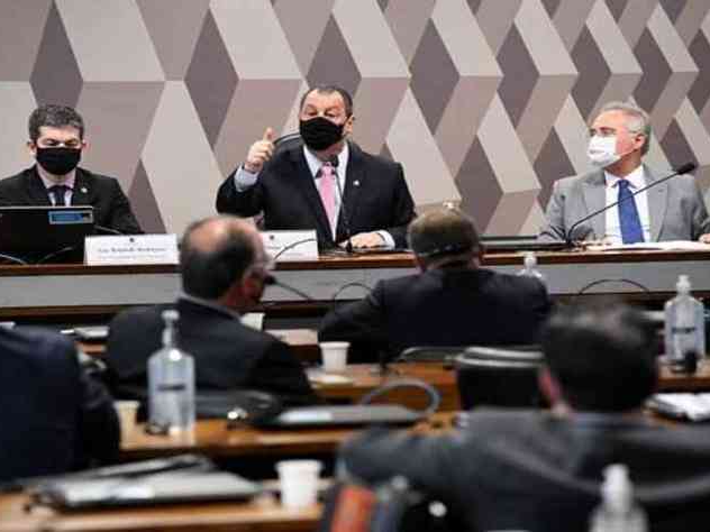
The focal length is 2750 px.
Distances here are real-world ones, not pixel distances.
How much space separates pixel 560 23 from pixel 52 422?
9.83m

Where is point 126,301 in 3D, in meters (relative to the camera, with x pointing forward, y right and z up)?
(10.60, -0.88, -0.14)

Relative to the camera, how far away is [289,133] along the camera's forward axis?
1411 cm

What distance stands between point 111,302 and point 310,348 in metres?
1.90

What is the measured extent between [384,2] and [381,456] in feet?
33.4

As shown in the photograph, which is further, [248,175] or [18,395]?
[248,175]

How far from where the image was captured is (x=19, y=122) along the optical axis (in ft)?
44.0

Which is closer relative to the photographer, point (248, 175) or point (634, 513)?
point (634, 513)

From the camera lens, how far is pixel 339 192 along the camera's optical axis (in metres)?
12.0

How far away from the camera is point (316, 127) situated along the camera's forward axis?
12093 millimetres

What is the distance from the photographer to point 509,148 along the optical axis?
15.0 metres

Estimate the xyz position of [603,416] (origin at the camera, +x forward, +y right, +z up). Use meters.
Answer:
(4.31, 0.39, -0.24)

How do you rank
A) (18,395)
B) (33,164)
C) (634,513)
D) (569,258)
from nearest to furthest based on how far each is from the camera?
(634,513), (18,395), (569,258), (33,164)

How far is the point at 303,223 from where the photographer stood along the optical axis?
12.2 meters

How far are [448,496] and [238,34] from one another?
9764 mm

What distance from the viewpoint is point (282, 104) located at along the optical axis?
14141 mm

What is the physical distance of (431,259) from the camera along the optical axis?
8.64m

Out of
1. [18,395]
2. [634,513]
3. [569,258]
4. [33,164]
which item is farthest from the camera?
[33,164]

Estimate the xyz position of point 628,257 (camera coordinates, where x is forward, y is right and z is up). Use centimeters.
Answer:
(1114, 111, 3)

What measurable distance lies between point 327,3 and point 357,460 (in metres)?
9.94

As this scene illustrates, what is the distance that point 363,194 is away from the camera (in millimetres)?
12331

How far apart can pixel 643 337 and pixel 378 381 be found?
116 inches

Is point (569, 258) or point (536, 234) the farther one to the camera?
point (536, 234)
